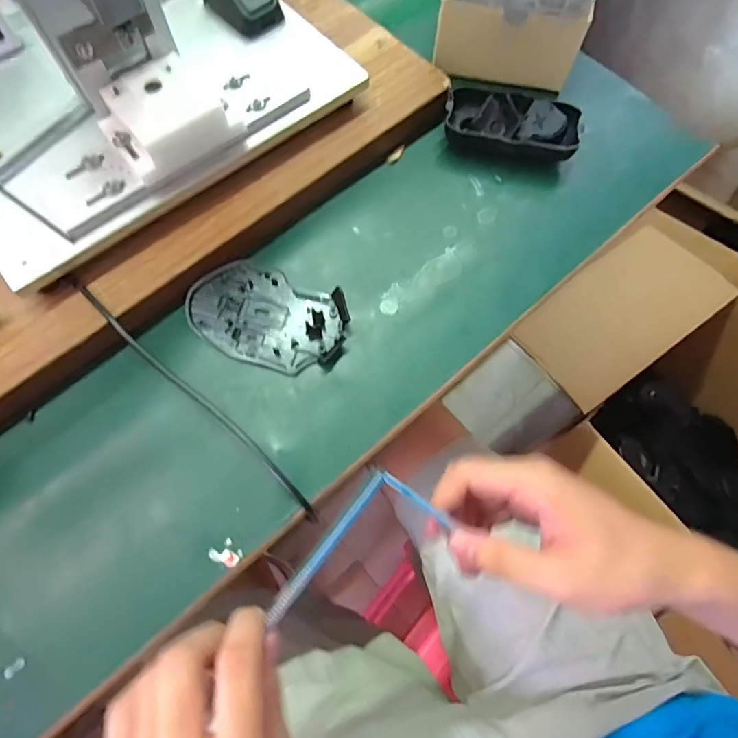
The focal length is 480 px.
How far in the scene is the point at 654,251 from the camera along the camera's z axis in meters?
0.803

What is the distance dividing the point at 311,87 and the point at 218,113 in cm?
8.6

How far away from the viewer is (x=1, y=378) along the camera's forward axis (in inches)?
12.74

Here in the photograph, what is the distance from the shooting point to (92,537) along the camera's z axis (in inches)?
12.28

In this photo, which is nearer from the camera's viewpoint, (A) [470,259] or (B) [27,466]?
(B) [27,466]

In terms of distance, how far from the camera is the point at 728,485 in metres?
1.014

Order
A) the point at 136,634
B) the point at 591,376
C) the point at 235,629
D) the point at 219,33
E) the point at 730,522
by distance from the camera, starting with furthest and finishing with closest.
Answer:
the point at 730,522 → the point at 591,376 → the point at 219,33 → the point at 136,634 → the point at 235,629

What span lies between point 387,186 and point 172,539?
315 millimetres

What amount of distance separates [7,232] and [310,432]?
0.817ft

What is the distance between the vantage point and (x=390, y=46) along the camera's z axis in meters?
0.431

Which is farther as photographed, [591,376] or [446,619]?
[591,376]

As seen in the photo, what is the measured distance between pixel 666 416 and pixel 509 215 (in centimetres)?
85.3

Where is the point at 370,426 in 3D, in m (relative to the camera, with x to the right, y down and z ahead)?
(0.001, 0.041, 0.340)

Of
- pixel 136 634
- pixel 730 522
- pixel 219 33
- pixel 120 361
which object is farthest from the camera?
pixel 730 522

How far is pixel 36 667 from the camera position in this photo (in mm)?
286

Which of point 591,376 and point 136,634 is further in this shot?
point 591,376

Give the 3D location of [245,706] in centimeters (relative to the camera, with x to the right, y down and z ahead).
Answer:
(-5.2, 14.3, 20.5)

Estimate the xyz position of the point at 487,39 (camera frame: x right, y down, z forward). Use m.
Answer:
(0.101, -0.280, 0.412)

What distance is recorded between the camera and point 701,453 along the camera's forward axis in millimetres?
1025

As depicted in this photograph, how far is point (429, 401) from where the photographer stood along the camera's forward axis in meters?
0.342

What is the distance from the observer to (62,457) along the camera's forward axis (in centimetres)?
32.4

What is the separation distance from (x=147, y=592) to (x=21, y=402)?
15.1cm

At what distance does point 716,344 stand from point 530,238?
0.700 meters
